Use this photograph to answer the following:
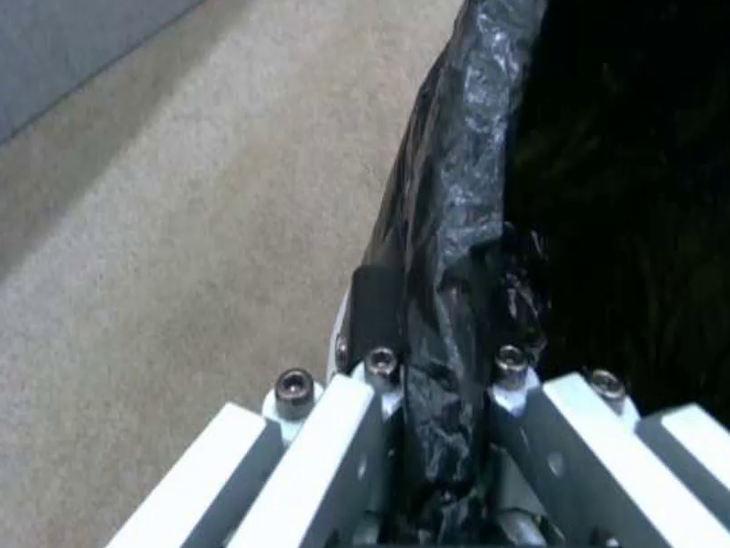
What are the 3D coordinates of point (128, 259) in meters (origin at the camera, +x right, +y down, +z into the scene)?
(-0.238, -0.011, 0.445)

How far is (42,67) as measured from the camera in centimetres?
46.3

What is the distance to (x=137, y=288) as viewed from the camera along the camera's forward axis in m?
0.44

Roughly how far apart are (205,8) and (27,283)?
32.9 centimetres

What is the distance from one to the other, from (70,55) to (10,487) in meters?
0.33

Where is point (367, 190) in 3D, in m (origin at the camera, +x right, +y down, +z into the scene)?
(0.003, -0.071, 0.497)

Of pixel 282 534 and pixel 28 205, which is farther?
pixel 28 205

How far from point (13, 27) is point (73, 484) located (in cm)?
32.8

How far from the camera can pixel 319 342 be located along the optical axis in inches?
17.02

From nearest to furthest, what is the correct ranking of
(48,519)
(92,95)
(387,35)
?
1. (48,519)
2. (92,95)
3. (387,35)

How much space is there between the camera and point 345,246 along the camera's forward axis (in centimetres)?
47.0

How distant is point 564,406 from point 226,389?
0.37 meters

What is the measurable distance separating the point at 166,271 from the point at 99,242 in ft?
0.24

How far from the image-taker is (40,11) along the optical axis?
43.2 centimetres

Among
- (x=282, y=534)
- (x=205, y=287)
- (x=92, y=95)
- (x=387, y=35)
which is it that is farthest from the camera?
(x=387, y=35)

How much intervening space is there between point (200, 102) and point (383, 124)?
220 millimetres

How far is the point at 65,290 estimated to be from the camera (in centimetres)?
42.9

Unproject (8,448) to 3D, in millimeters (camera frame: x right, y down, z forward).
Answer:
(-302, 111, 378)

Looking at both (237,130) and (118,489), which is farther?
(237,130)

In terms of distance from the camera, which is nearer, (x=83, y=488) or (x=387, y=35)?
(x=83, y=488)

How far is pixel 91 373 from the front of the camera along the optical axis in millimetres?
404

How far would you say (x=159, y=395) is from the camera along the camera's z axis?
1.321 ft

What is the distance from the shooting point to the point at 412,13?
0.60m
